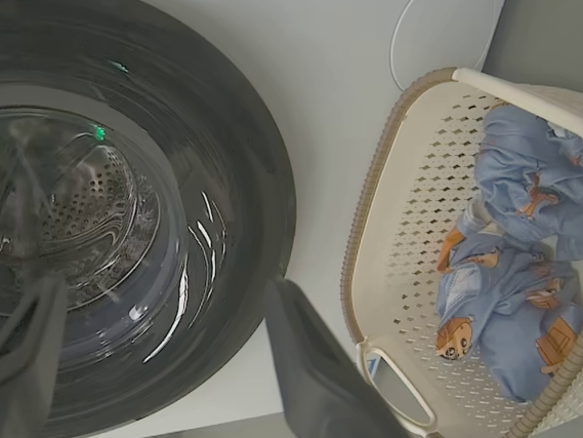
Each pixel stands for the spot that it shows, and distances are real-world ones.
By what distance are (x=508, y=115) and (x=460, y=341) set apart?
7.68 inches

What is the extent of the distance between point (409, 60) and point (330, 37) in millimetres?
87

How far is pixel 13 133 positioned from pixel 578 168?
442 mm

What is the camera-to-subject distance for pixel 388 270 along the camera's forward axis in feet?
1.916

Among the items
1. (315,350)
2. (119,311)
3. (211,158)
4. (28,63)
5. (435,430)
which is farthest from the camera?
(119,311)

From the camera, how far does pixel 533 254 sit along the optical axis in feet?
1.679

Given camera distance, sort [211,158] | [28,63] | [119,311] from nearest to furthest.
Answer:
[28,63] < [211,158] < [119,311]

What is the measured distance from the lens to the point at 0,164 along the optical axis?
0.414 metres

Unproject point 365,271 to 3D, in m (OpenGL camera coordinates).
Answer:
(0.074, -0.056, -0.575)

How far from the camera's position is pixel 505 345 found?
0.473 m

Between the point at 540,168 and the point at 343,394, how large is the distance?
0.399 meters

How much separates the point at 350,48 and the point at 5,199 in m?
0.345

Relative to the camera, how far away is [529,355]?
46.4 centimetres

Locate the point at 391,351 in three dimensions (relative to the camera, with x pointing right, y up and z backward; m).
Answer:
(0.099, -0.137, -0.555)

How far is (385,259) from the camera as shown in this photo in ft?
1.895

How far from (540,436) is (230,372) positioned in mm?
318

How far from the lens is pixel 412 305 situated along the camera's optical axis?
0.594m

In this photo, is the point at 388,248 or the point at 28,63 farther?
the point at 388,248

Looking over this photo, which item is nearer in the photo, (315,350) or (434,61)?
(315,350)

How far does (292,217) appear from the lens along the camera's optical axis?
485mm

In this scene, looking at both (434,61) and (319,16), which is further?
(434,61)

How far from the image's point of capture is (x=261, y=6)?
425mm

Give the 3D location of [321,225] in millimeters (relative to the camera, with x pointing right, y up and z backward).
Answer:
(28, -7, -559)
